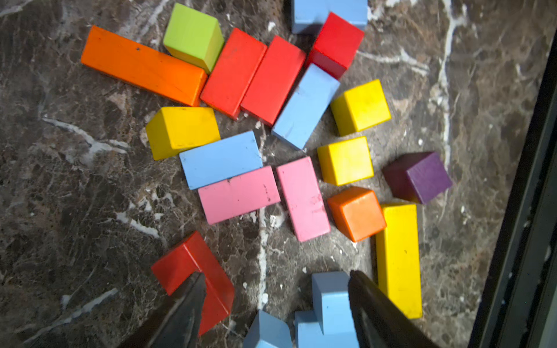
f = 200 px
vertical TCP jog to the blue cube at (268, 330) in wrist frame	Down 86 millimeters
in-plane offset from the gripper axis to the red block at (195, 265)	Left 55 millimeters, down 31 millimeters
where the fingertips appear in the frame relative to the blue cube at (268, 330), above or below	Above
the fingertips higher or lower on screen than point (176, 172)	Lower
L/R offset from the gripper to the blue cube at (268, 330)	Left 4 millimeters
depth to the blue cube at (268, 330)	152 millimeters
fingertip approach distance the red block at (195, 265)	32 millimeters
